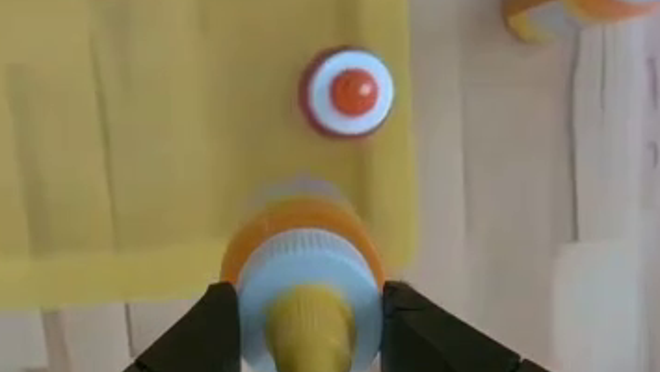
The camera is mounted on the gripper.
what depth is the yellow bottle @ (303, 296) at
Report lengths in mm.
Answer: approximately 101mm
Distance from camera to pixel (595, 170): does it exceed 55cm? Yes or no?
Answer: no
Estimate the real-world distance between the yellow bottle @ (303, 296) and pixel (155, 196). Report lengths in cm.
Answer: approximately 21cm
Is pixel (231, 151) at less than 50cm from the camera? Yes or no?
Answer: yes
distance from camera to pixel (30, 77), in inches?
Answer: approximately 11in
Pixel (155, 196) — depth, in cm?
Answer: approximately 30cm
